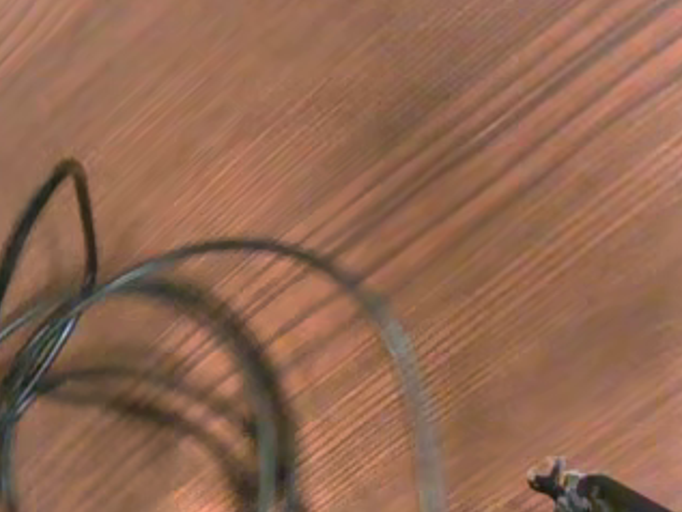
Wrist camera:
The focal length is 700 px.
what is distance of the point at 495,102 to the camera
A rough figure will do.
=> Around 226 millimetres.
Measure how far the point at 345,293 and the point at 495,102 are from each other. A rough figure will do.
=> Around 76 millimetres.
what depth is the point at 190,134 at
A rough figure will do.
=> Around 244 millimetres.
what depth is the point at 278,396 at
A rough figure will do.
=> Around 224 millimetres.
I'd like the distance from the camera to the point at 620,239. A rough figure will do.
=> Around 213 millimetres.
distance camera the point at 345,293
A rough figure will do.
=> Around 225 millimetres.
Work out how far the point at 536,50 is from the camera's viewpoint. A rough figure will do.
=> Around 226 millimetres.
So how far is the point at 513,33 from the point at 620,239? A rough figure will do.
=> Around 72 millimetres.
